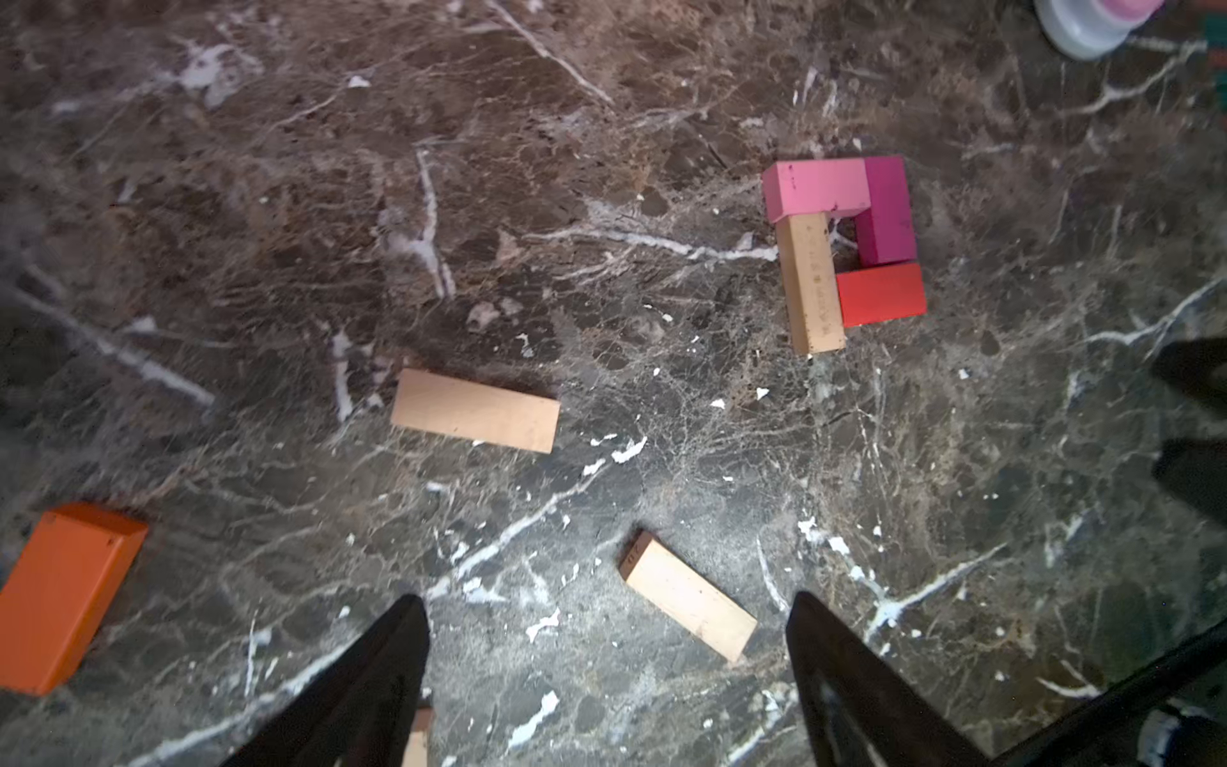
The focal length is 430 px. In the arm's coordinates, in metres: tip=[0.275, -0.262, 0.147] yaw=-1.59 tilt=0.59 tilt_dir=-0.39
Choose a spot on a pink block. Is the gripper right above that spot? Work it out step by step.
Pink block: pixel (802, 185)
Where the gripper would land: (543, 498)
Error right in the image: about 0.146 m
Error up in the image: about 0.163 m
Image right, in the arm's axes = (cos(yaw), sin(yaw)) = (cos(-1.59), sin(-1.59)) = (-0.019, -1.000)
Image up, in the arm's axes = (-sin(yaw), cos(yaw)) = (1.000, -0.019)
Move = error right * image right + error up * image up = 0.146 * (-0.019, -1.000) + 0.163 * (1.000, -0.019) = (0.160, -0.149) m
New position = tip + move = (0.275, -0.262) + (0.160, -0.149) = (0.435, -0.411) m
Length of the move = sqrt(0.160^2 + (-0.149)^2) = 0.219 m
Lined up (within 0.02 m)? 0.219 >= 0.02, so no
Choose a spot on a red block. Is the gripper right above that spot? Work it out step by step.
Red block: pixel (884, 291)
Where the gripper would land: (543, 498)
Error right in the image: about 0.200 m
Error up in the image: about 0.107 m
Image right, in the arm's axes = (cos(yaw), sin(yaw)) = (cos(-1.59), sin(-1.59)) = (-0.019, -1.000)
Image up, in the arm's axes = (-sin(yaw), cos(yaw)) = (1.000, -0.019)
Move = error right * image right + error up * image up = 0.200 * (-0.019, -1.000) + 0.107 * (1.000, -0.019) = (0.103, -0.202) m
New position = tip + move = (0.275, -0.262) + (0.103, -0.202) = (0.378, -0.464) m
Length of the move = sqrt(0.103^2 + (-0.202)^2) = 0.227 m
Lined up (within 0.02 m)? 0.227 >= 0.02, so no
